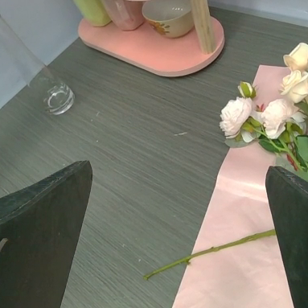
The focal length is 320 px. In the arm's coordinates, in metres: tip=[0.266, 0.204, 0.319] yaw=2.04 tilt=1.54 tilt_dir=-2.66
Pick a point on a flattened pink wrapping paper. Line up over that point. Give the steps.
Flattened pink wrapping paper: at (262, 264)
Spot straight below the gripper: (241, 297)
Gap right in the image: about 0.031 m
Gap up in the image: about 0.036 m
Image right, in the arm's axes = (cos(yaw), sin(yaw)) = (cos(2.04), sin(2.04)) = (-0.452, 0.892)
Image up, in the arm's axes = (-sin(yaw), cos(yaw)) = (-0.892, -0.452)
Move = gap right * image right + gap up * image up = 0.031 * (-0.452, 0.892) + 0.036 * (-0.892, -0.452) = (-0.046, 0.011) m
Goal = tip + move = (0.266, 0.204) + (-0.046, 0.011) = (0.220, 0.215) m
Distance to move = sqrt((-0.046)^2 + 0.011^2) = 0.047 m
Lined up before moving (within 0.02 m)? 0.047 >= 0.02, so no
